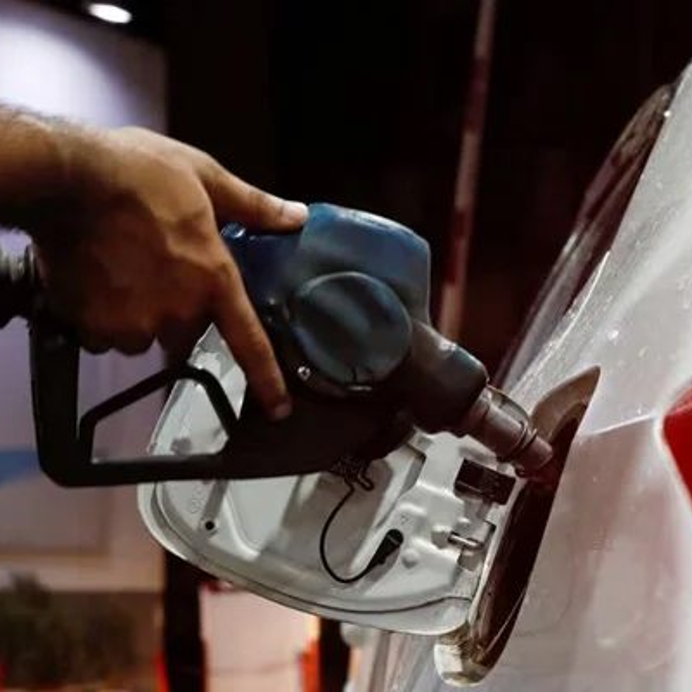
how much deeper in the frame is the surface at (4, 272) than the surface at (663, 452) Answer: 14.7 centimeters, approximately.
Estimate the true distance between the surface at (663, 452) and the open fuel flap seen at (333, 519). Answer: About 24.4 centimeters.
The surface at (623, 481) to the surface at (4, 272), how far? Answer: Approximately 30.4 centimeters.
